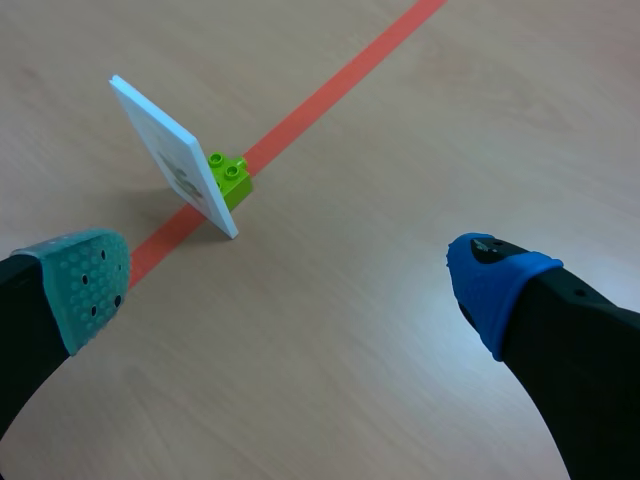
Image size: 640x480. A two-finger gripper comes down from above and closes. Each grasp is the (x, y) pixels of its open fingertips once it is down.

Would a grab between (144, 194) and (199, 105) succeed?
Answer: Yes

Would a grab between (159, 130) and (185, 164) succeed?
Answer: No

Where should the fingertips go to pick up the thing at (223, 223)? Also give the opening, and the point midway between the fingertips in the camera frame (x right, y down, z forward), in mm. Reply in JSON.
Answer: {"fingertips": [[151, 164], [192, 129]], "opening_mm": 30, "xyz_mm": [-85, -50, 214]}

